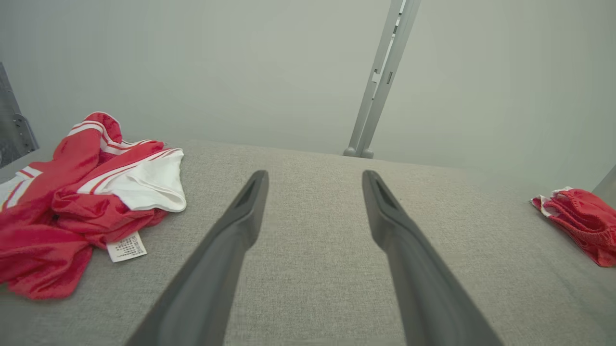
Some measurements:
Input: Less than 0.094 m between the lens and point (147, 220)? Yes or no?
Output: no
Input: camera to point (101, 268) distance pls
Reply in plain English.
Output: I'd say 0.192 m.
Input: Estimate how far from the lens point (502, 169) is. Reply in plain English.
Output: Its depth is about 0.886 m.
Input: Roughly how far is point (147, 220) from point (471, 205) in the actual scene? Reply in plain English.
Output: Close to 0.449 m.
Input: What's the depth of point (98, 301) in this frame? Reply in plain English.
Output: Roughly 0.171 m from the viewpoint.
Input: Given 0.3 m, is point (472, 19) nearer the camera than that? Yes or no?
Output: no
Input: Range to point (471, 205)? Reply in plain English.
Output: It's roughly 0.378 m from the lens.
